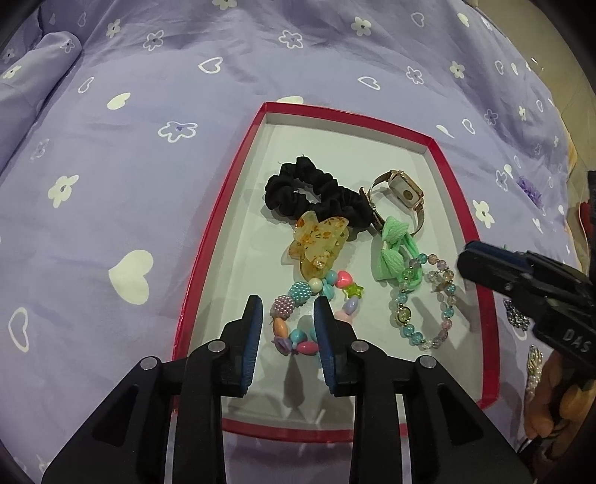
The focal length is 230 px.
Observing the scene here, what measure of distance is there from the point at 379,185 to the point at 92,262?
0.840 ft

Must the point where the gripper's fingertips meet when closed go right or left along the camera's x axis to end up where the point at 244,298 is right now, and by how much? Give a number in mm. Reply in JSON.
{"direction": "left", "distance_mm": 27}

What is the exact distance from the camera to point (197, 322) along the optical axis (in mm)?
123

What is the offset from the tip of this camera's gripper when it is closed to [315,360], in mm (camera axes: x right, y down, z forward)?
(17, 35, -5)

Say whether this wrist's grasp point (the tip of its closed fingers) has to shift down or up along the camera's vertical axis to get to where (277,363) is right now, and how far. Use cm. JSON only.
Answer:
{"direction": "down", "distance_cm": 3.5}

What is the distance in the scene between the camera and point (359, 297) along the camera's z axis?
0.480ft

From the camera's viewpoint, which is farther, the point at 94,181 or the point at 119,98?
the point at 119,98

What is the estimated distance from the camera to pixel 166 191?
163 mm

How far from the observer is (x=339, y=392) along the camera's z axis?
0.07 m

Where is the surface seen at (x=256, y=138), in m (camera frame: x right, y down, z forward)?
(-0.031, -0.104, 0.207)

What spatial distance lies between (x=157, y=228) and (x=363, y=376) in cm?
15.7

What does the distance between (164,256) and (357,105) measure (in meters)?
0.29

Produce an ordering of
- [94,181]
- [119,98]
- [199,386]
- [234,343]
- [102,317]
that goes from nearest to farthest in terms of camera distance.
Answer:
1. [199,386]
2. [234,343]
3. [102,317]
4. [94,181]
5. [119,98]

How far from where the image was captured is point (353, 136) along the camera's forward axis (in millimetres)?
239

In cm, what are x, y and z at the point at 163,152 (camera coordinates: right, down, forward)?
(-11.6, -8.7, 18.0)

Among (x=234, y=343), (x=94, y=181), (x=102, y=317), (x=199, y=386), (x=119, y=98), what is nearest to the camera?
(x=199, y=386)

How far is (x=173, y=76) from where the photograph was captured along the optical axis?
23.0 cm

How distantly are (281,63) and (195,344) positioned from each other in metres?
0.35

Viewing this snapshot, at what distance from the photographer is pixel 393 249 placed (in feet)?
0.50

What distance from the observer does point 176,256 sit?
0.468ft

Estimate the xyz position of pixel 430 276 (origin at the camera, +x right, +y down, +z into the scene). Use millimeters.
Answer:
(110, 24, 151)

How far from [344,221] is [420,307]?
0.283 ft

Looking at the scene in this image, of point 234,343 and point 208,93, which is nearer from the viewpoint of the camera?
point 234,343

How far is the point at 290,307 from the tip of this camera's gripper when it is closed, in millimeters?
8

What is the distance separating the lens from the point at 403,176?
0.18 metres

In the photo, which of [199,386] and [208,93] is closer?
[199,386]
